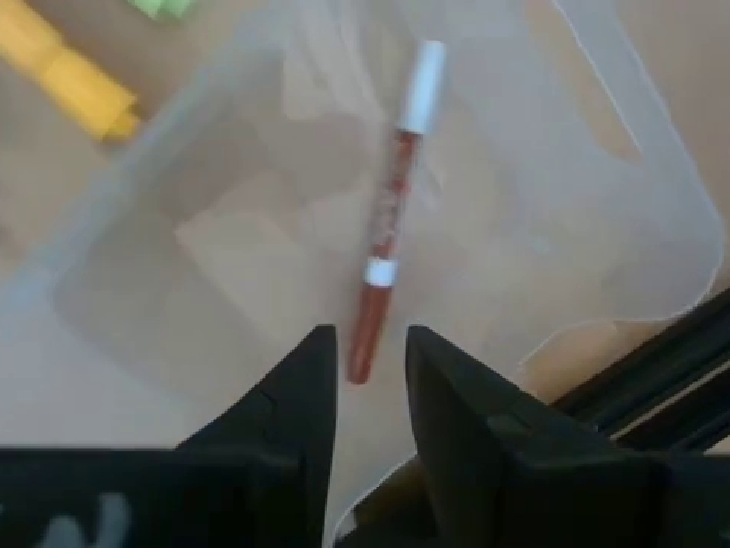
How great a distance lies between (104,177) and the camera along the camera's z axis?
0.166 metres

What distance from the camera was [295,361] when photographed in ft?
0.272

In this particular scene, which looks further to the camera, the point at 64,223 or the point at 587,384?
the point at 587,384

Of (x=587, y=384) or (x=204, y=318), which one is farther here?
(x=587, y=384)

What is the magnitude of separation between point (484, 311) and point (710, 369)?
127mm

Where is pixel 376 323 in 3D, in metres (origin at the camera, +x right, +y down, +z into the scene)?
(0.004, 0.021, 0.210)

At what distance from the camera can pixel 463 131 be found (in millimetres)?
195

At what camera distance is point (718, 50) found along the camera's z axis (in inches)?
8.21

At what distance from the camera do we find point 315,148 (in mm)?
183

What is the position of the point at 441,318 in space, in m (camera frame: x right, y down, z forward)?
(0.035, 0.021, 0.230)

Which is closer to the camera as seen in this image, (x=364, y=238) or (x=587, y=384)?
(x=364, y=238)

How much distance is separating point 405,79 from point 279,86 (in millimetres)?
47

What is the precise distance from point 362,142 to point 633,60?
114 millimetres

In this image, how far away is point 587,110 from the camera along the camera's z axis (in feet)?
0.675

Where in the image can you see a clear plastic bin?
(225, 289)

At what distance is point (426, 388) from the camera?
3.68 inches

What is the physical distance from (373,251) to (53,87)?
12.6 centimetres

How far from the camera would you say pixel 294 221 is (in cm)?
19.1
